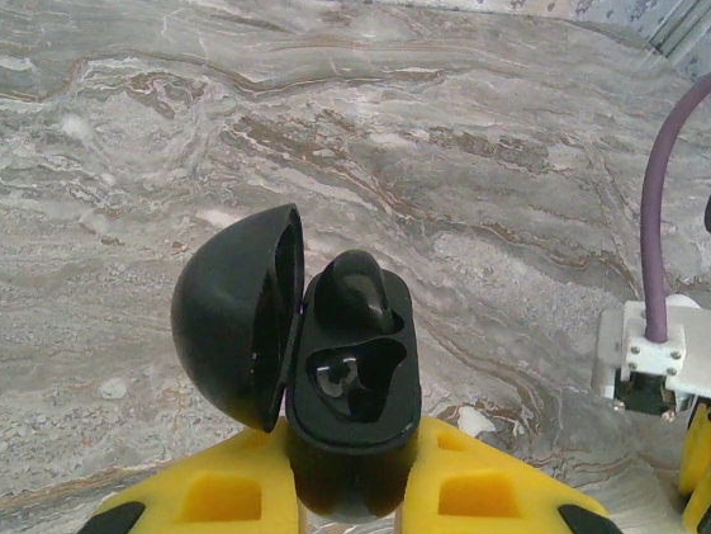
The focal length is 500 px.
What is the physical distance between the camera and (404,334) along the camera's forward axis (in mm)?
85

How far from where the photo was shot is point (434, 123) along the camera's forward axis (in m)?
0.418

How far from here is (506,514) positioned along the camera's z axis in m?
0.066

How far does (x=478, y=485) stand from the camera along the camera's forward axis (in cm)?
6.9

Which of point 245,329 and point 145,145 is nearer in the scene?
point 245,329

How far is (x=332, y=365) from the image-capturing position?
0.080 m

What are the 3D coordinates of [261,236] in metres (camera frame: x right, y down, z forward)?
(-0.015, -0.005, 0.079)

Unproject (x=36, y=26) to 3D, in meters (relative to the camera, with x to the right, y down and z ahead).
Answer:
(-0.224, -0.169, 0.338)

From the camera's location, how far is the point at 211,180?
0.306 meters

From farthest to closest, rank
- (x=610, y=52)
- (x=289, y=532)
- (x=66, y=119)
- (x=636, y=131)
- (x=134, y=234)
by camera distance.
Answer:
1. (x=610, y=52)
2. (x=636, y=131)
3. (x=66, y=119)
4. (x=134, y=234)
5. (x=289, y=532)

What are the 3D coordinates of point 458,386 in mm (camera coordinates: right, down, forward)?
(57, 66, 277)

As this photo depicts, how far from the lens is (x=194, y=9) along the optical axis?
0.407 meters

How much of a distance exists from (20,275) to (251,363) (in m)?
0.226

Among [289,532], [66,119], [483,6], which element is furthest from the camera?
[483,6]

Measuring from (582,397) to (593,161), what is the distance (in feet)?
0.840

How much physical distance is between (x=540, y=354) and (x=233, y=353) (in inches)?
11.07

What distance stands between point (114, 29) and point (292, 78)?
13.5 centimetres

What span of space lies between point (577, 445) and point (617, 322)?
0.282 ft

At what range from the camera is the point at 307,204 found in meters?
0.320

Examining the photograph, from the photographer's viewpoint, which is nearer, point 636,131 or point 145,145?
point 145,145

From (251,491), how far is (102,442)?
0.564 feet

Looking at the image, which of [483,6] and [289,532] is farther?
[483,6]

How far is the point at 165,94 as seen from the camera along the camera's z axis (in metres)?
0.338
